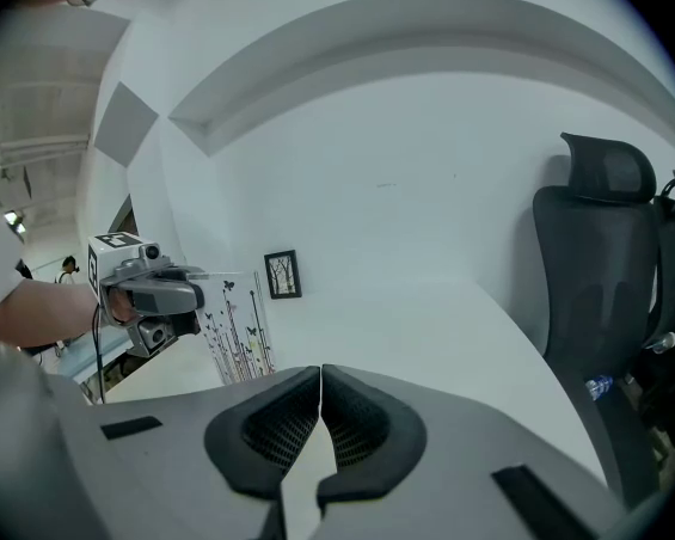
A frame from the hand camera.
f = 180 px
Question: Estimate how far from the lens the card at 237,331 is. Answer in inches. A rough figure will do.
Answer: 5 inches

Question: Say the depth of the spot at pixel 410,206. Answer in inches. A rough figure will do.
Answer: 17 inches

Question: From where the camera is, is the spot at pixel 233,310 the more distant one compared to the spot at pixel 325,161?
Answer: no

Question: Taking depth into account, what's the distance between the spot at pixel 325,161 and the card at 237,331? Answer in inches. A rough figure will do.
Answer: 19 inches

Question: i need the depth for the spot at pixel 313,180
Answer in inches. A rough figure will do.
Answer: 19 inches

